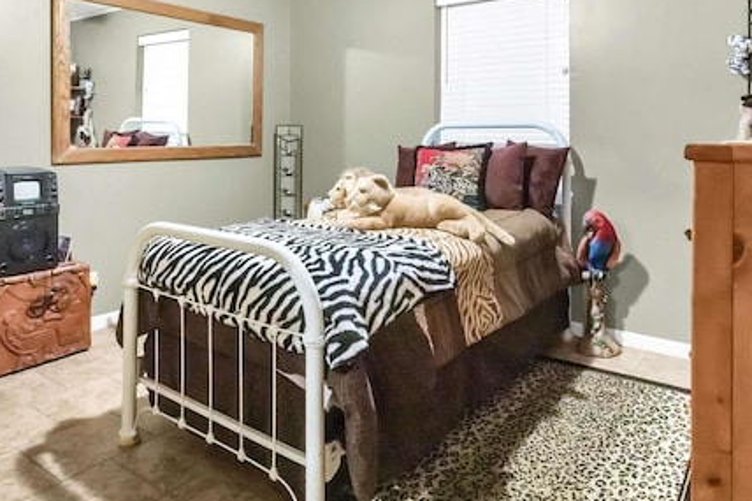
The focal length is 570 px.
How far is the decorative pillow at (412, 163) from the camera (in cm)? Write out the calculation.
Edge pixels: (397, 148), (455, 148)
True size ≈ 36.0 cm
Size in pixels = 455 − 397 = 58 px
Distance from the camera = focal length × true size / size in pixels = 570 × 36.0 / 58 = 353.8 cm
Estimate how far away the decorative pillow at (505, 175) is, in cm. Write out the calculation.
Edge pixels: (508, 143), (504, 209)
True size ≈ 36.5 cm
Size in pixels = √((508 − 504)² + (209 − 143)²) = 66 px
Distance from the camera = focal length × true size / size in pixels = 570 × 36.5 / 66 = 315.2 cm
